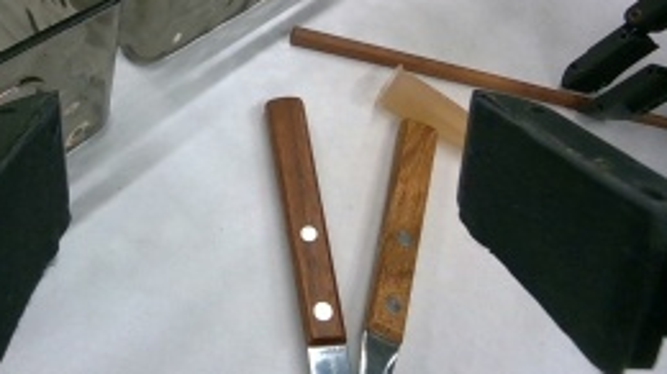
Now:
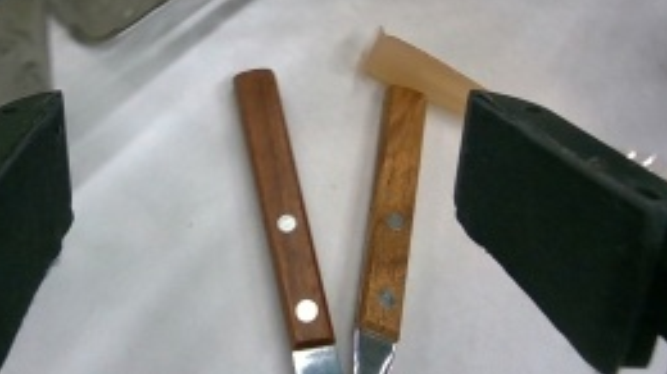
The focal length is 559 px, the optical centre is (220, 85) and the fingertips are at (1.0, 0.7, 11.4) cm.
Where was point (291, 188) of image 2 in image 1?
[313, 203]
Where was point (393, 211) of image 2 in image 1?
[402, 229]
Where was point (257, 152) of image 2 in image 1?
[285, 170]
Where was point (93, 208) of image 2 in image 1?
[136, 207]
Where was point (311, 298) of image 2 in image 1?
[327, 301]
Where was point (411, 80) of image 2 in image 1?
[424, 115]
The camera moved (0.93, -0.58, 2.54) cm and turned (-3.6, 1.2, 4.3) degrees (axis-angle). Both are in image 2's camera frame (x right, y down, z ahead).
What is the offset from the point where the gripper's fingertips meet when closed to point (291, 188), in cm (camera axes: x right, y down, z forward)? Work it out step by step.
Same point in image 1: (313, 203)
Lens distortion: small
Corrected for the turn = (313, 203) rotated by (3.6, -1.2, -4.3) degrees = (307, 160)
Parallax in y = 160 - 188 = -28 px
Pixels from centre = 160 - 85 = 75 px
Depth = (focal length * move down - pixels from centre * move ahead) / parallax = (559 * (-0.58) - 75 * 2.54) / (-28) = (-324.22 - 190.5) / (-28) = -514.72 / (-28) = 18.4 cm
Right of the camera = (x - centre x) * depth / focal length = (291 - 220) * 18.4 / 559 = 2.3 cm
Down from the camera = (y - centre y) * depth / focal length = (188 - 85) * 18.4 / 559 = 3.4 cm
Offset = (right, down, depth) - fingertips = (2.3, 3.4, 18.4) - (1.0, 0.7, 11.4) = (1.3, 2.7, 7.0) cm
Between the fingers? no
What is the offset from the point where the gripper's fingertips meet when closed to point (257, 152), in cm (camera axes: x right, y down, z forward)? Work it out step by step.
Same point in image 1: (285, 170)
Lens distortion: small
Corrected for the turn = (285, 170) rotated by (3.6, -1.2, -4.3) degrees = (278, 130)
Parallax in y = 130 - 152 = -22 px
Pixels from centre = 130 - 85 = 45 px
Depth = (focal length * move down - pixels from centre * move ahead) / parallax = (559 * (-0.58) - 45 * 2.54) / (-22) = (-324.22 - 114.3) / (-22) = -438.52 / (-22) = 19.9 cm
Right of the camera = (x - centre x) * depth / focal length = (257 - 220) * 19.9 / 559 = 1.3 cm
Down from the camera = (y - centre y) * depth / focal length = (152 - 85) * 19.9 / 559 = 2.4 cm
Offset = (right, down, depth) - fingertips = (1.3, 2.4, 19.9) - (1.0, 0.7, 11.4) = (0.3, 1.7, 8.5) cm
Between the fingers? no
